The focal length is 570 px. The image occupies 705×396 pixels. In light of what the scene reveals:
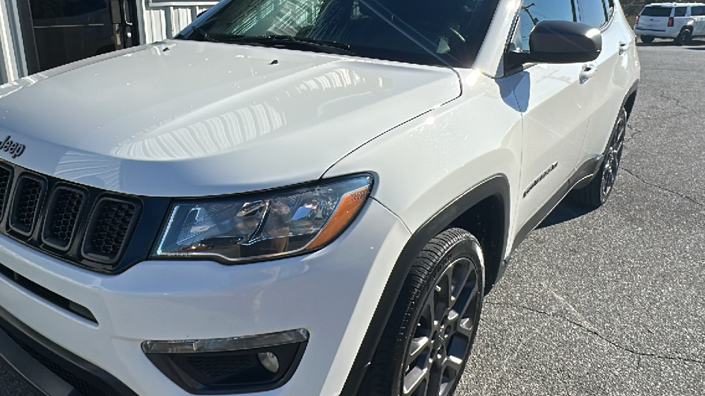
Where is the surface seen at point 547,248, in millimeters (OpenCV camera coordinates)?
(1219, 313, 3751)

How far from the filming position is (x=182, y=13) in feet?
18.5

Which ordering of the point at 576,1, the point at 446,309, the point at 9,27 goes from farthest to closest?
the point at 9,27
the point at 576,1
the point at 446,309

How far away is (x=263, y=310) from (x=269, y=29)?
1599mm

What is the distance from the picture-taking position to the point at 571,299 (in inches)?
124

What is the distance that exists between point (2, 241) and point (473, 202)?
1.47 meters

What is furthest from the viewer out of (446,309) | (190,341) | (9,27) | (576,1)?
(9,27)

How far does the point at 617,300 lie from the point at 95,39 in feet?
15.2

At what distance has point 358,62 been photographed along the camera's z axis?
214 cm

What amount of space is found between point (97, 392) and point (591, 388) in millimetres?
1921

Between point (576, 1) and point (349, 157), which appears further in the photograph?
point (576, 1)

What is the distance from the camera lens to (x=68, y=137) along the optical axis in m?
1.52

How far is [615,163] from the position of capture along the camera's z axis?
4.63 m

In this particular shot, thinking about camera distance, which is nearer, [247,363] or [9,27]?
[247,363]

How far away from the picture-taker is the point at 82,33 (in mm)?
4861

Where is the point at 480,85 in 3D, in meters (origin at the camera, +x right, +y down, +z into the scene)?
(0.45, -0.40, 2.05)

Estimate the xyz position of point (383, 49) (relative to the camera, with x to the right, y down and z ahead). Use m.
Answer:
(0.12, -0.60, 2.27)

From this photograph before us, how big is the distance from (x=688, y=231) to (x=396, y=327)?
129 inches

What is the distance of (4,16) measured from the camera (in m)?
4.20

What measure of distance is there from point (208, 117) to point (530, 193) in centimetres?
156

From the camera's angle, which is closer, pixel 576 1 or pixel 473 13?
pixel 473 13

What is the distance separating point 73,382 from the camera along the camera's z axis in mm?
1595

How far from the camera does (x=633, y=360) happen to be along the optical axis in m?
2.66
